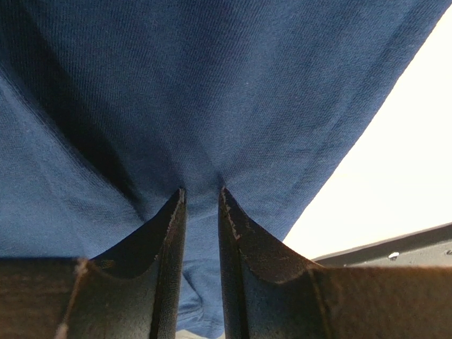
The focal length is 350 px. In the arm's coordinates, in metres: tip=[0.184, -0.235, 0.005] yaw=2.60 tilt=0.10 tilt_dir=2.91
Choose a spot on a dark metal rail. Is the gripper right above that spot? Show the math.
Dark metal rail: at (434, 235)
Going straight down, the gripper lands at: (201, 194)
Gap right in the picture ≈ 0.145 m
Gap up in the picture ≈ -0.069 m
Picture right, in the arm's axes = (cos(yaw), sin(yaw)) = (cos(2.60), sin(2.60)) = (-0.857, 0.516)
Picture up, in the arm's axes = (-sin(yaw), cos(yaw)) = (-0.516, -0.857)
Move = gap right · picture right + gap up · picture up = 0.145 · (-0.857, 0.516) + (-0.069) · (-0.516, -0.857) = (-0.089, 0.134) m
Goal = tip + move = (0.184, -0.235) + (-0.089, 0.134) = (0.095, -0.101) m
Length of the move = √((-0.089)² + 0.134²) = 0.161 m
Lined up (within 0.02 m)? 0.161 ≥ 0.02, so no
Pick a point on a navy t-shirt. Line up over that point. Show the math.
Navy t-shirt: at (98, 75)
Going straight down, the gripper lands at: (201, 194)
Gap right in the picture ≈ -0.031 m
Gap up in the picture ≈ 0.062 m
Picture right, in the arm's axes = (cos(yaw), sin(yaw)) = (cos(2.60), sin(2.60)) = (-0.857, 0.516)
Picture up, in the arm's axes = (-sin(yaw), cos(yaw)) = (-0.516, -0.857)
Move = gap right · picture right + gap up · picture up = -0.031 · (-0.857, 0.516) + 0.062 · (-0.516, -0.857) = (-0.005, -0.069) m
Goal = tip + move = (0.184, -0.235) + (-0.005, -0.069) = (0.179, -0.304) m
Length of the move = √((-0.005)² + (-0.069)²) = 0.069 m
Already lined up (within 0.02 m)? 0.069 ≥ 0.02, so no
